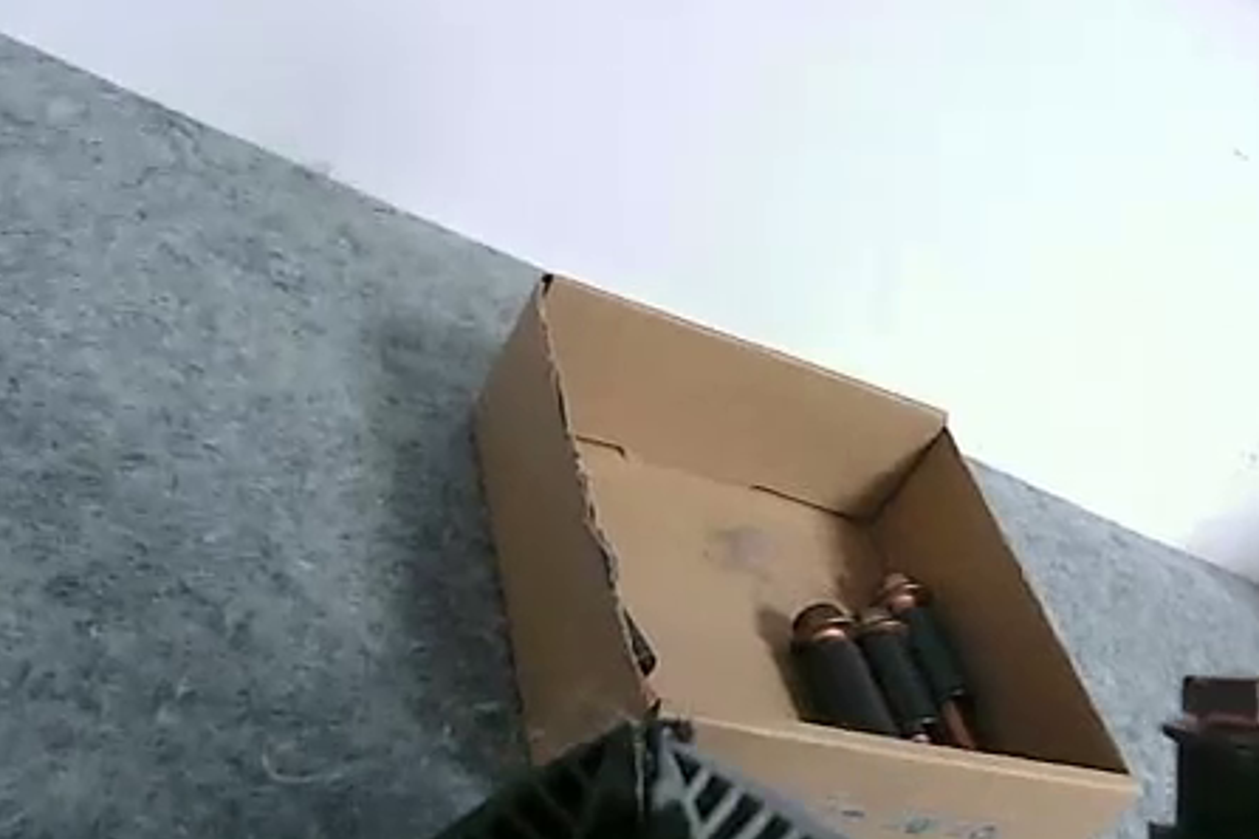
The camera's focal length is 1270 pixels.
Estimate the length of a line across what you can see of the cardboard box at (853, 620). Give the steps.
True size ~ 17.5 cm
Edges: (489, 499), (1089, 699)
Size in the image = sqrt((1089 - 489)**2 + (699 - 499)**2) = 632 px
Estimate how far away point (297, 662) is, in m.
0.281
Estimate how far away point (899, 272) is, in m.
0.483
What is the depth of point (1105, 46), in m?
0.432
